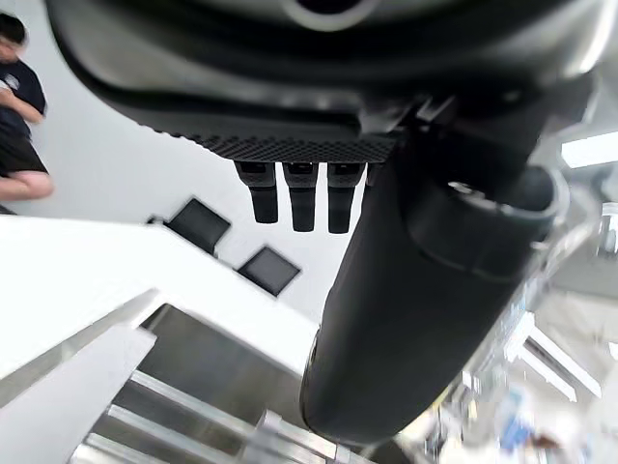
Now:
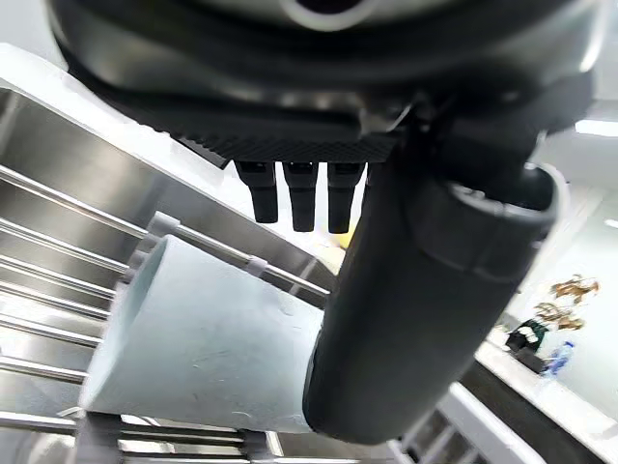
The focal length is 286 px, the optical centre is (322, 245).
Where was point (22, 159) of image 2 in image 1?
[161, 352]
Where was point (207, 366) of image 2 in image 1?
out of view
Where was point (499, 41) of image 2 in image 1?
on the gripper
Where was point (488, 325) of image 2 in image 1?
on the gripper
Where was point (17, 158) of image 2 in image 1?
[158, 352]
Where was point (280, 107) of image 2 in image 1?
on the gripper
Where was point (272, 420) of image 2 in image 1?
out of view
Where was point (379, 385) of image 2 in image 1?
on the gripper
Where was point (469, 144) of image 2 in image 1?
on the gripper
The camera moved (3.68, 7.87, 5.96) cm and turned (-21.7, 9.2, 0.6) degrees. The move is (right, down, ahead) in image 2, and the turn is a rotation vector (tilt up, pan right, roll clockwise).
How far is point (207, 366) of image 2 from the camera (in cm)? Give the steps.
Same point in image 1: out of view, so can't triangulate
Depth ≈ 11.3 cm
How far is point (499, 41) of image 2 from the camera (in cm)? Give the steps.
Same point in image 1: it moves with the camera, so can't triangulate
Depth ≈ 3.6 cm
